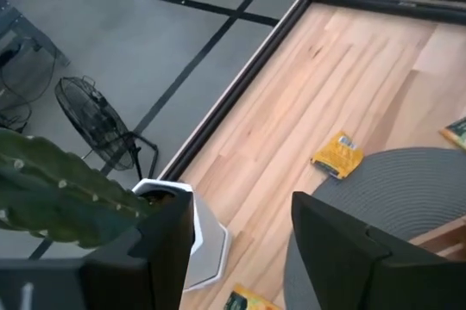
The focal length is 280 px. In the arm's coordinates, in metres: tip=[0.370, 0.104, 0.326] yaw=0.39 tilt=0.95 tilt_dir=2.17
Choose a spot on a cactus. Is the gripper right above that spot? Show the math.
Cactus: at (18, 182)
Going straight down, the gripper lands at: (295, 297)
Error right in the picture ≈ -0.135 m
Error up in the picture ≈ 0.033 m
Picture right, in the arm's axes = (cos(yaw), sin(yaw)) = (cos(0.39), sin(0.39)) = (0.925, 0.380)
Picture up, in the arm's axes = (-sin(yaw), cos(yaw)) = (-0.380, 0.925)
Move = error right × picture right + error up × picture up = -0.135 × (0.925, 0.380) + 0.033 × (-0.380, 0.925) = (-0.137, -0.021) m
New position = tip + move = (0.370, 0.104) + (-0.137, -0.021) = (0.233, 0.083) m
Length of the move = √((-0.137)² + (-0.021)²) = 0.139 m
Lined up (within 0.02 m)? 0.139 ≥ 0.02, so no
